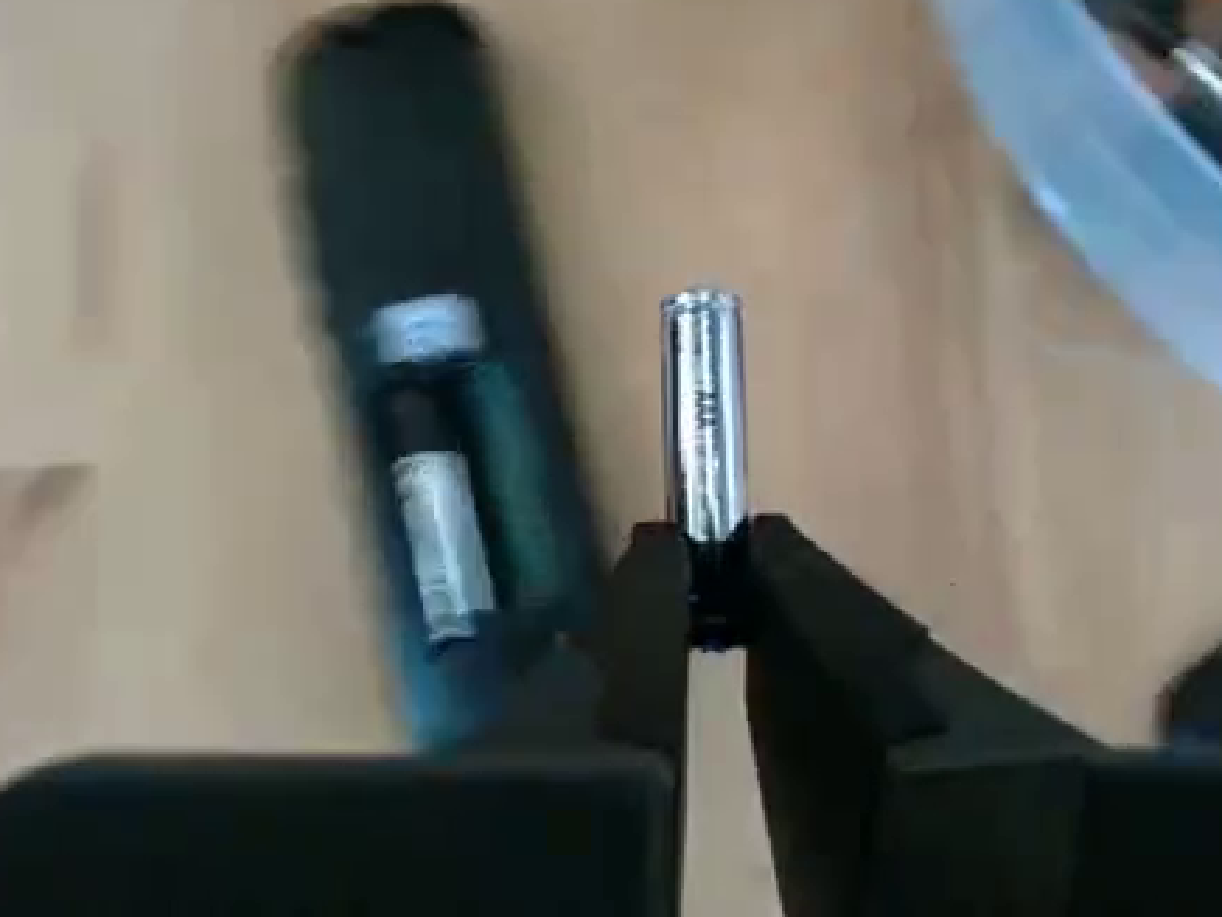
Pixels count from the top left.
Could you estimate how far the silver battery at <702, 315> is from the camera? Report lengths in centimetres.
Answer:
around 10.7 centimeters
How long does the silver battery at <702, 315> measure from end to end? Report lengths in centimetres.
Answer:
around 2.9 centimeters
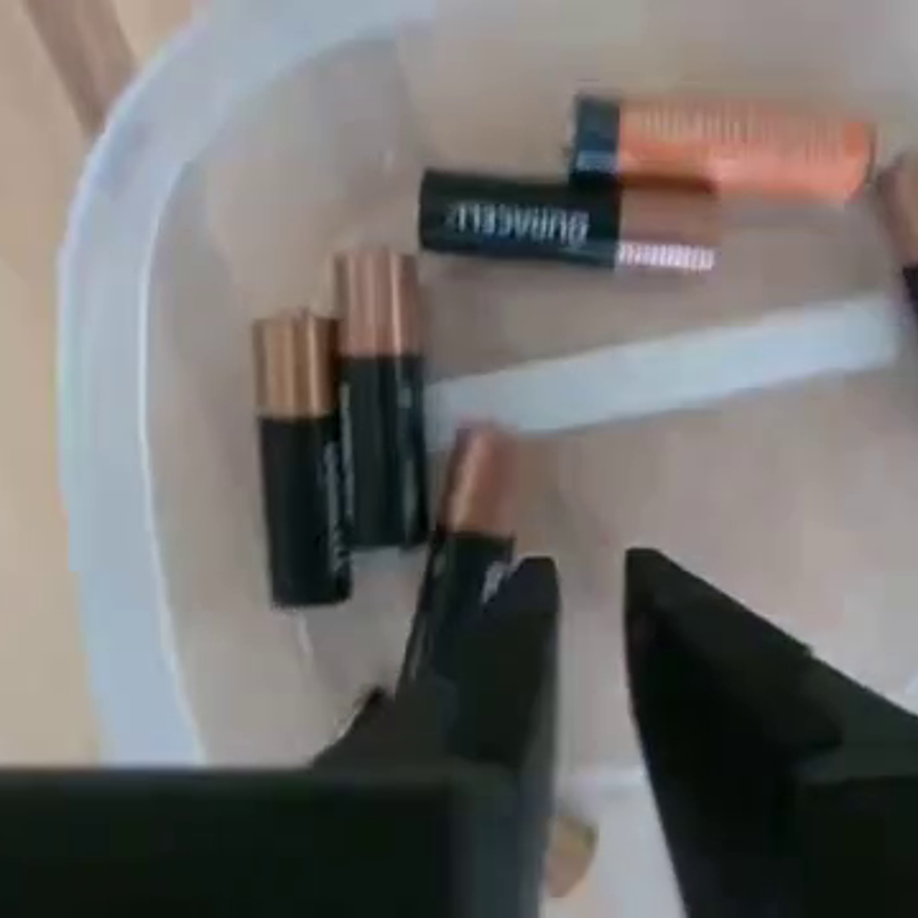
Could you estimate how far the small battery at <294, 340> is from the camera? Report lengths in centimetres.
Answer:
around 14.2 centimeters
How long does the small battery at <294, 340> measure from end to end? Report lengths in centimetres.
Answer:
around 5.1 centimeters
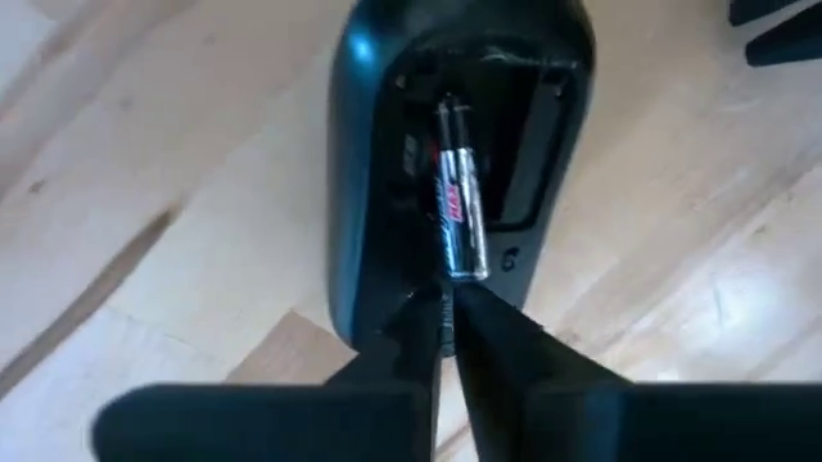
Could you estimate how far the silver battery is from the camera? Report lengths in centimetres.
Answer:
around 10.0 centimeters
